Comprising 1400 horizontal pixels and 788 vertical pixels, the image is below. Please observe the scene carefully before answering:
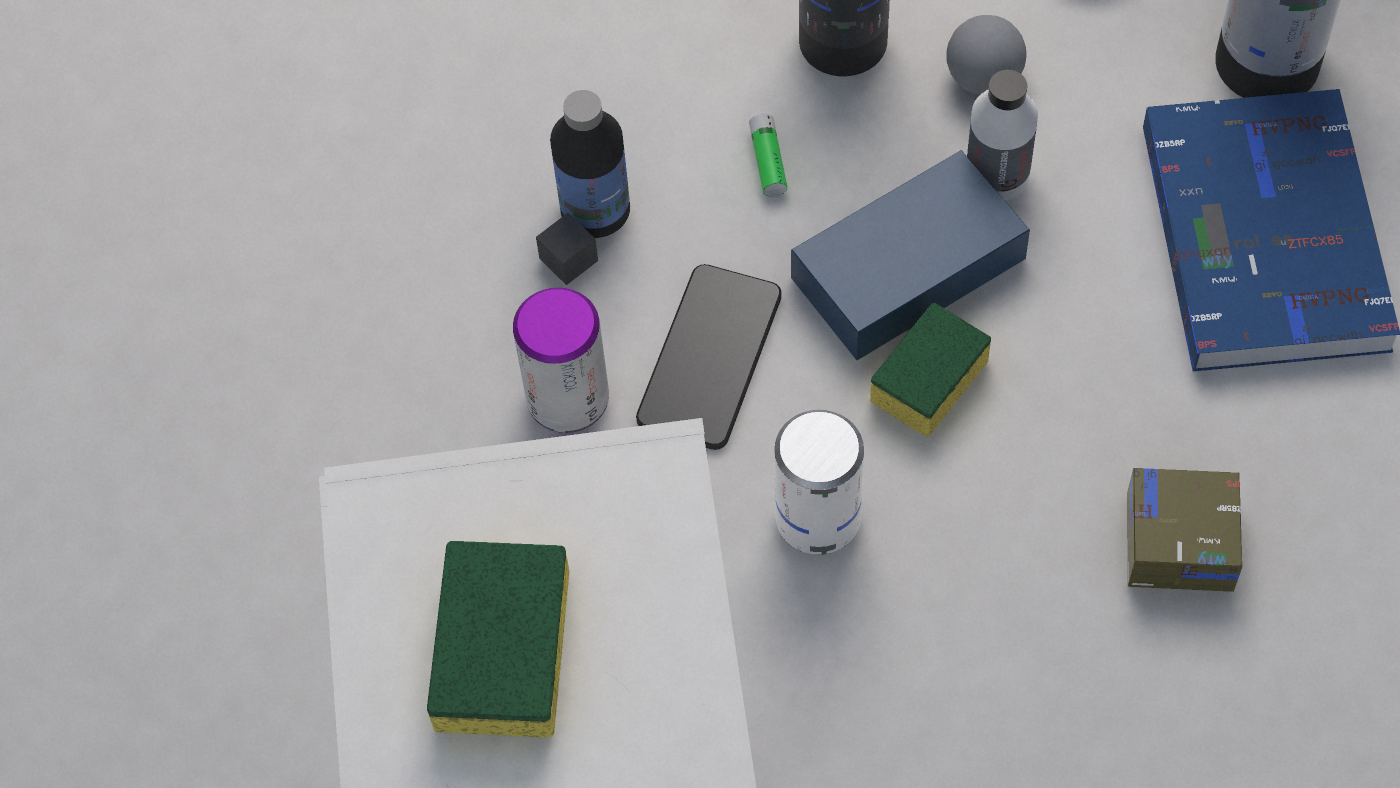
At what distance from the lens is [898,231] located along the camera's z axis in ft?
6.937

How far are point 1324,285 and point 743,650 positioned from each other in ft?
1.805

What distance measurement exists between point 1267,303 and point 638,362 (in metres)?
0.502

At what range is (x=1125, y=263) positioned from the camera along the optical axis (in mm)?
2147

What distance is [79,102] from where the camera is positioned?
2.257 m

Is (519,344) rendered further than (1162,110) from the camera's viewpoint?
No

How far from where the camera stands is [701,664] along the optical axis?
1.466 m

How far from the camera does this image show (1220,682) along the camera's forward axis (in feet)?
6.470

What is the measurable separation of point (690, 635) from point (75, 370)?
840mm

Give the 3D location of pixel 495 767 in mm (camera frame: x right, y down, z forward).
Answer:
(-112, 204, 1441)

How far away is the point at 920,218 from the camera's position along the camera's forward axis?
2119 mm

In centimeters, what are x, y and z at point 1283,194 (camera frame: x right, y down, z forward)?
(47.3, -16.2, 213.8)

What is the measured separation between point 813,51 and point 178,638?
71.8cm

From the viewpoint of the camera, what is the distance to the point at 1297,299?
2091 mm

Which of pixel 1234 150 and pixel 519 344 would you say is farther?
pixel 1234 150

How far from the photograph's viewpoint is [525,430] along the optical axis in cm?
209.2

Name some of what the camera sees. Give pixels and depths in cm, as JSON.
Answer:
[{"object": "can", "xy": [561, 359], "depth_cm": 198.5}, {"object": "book", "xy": [1269, 230], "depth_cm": 212.2}]

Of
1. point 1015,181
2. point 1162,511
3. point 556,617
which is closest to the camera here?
point 556,617
